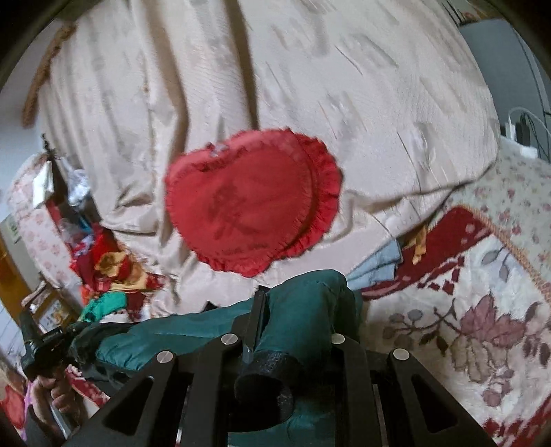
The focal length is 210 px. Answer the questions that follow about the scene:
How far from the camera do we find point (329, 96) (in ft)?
1.422

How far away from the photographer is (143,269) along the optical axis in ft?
2.447

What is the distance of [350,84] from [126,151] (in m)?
0.970

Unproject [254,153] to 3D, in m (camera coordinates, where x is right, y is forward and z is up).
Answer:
(-0.048, 0.405, 0.184)

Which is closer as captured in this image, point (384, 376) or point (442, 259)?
point (384, 376)

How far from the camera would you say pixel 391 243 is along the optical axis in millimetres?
363

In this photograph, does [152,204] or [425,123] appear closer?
[425,123]

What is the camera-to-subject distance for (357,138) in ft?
1.431

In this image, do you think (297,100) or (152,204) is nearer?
(297,100)

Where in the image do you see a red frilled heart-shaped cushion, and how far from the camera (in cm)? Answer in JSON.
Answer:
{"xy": [248, 206], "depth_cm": 44.9}

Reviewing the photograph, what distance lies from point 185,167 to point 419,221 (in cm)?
53.1

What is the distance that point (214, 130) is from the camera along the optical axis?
0.524 metres

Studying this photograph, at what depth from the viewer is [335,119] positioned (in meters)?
0.442

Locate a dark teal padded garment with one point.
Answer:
[303,309]

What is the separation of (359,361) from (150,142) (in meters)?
0.806

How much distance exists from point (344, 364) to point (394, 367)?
0.020m

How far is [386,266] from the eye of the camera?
0.374 meters

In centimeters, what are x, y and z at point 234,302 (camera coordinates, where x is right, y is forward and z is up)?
(-10.6, 49.6, -14.4)

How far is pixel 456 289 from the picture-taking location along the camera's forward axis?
266 mm
